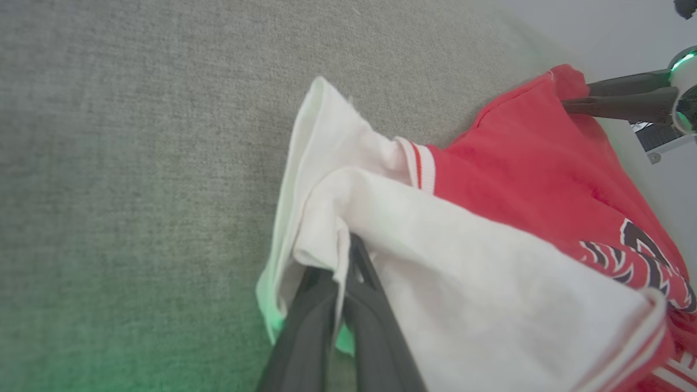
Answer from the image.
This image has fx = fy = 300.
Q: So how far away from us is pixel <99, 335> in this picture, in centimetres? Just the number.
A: 6.7
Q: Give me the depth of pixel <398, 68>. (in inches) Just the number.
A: 6.4
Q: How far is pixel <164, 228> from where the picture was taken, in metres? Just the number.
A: 0.082
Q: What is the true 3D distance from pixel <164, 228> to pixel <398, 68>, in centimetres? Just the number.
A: 13.5
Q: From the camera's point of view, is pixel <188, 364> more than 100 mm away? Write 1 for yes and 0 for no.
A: 0
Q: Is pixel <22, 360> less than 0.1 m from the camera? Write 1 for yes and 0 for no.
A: 1
